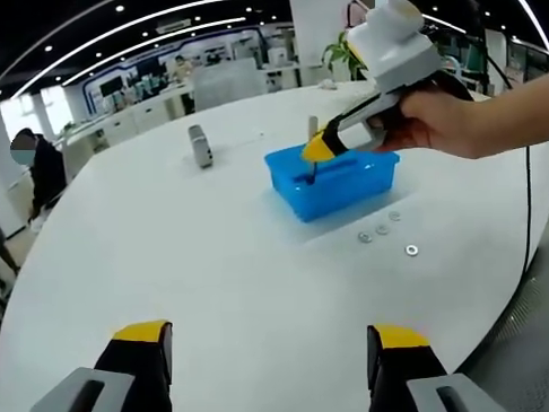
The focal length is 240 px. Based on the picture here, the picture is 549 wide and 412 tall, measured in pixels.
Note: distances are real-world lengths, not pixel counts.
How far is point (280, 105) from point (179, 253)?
0.69 metres

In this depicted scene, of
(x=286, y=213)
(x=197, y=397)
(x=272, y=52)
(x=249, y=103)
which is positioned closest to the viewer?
(x=197, y=397)

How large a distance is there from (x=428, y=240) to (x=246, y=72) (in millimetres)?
1630

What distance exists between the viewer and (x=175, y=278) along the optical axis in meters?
0.26

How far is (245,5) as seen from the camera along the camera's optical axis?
3699 mm

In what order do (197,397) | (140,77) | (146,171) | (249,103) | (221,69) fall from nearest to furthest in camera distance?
(197,397) < (146,171) < (249,103) < (221,69) < (140,77)

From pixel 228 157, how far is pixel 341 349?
439 millimetres

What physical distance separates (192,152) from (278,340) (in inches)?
20.12

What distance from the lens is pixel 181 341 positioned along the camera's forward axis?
0.644ft

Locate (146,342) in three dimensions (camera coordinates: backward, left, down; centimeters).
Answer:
(-7.8, 5.4, 5.7)

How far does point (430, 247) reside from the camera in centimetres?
23.6

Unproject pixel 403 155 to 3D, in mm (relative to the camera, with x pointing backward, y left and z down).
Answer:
(-415, -254, -100)

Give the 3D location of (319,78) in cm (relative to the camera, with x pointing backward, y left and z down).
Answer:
(-286.3, -60.2, -171.6)

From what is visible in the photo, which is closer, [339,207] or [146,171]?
[339,207]

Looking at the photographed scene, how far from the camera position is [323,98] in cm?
82.8

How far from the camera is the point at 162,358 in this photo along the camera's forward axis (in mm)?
74

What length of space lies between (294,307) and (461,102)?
23.8cm

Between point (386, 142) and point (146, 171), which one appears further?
point (146, 171)

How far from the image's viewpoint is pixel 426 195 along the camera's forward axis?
31.0 centimetres

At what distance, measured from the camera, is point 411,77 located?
0.15 meters

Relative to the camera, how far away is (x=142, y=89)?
3.99 meters

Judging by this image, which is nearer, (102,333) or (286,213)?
(102,333)

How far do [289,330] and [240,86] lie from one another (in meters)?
1.63
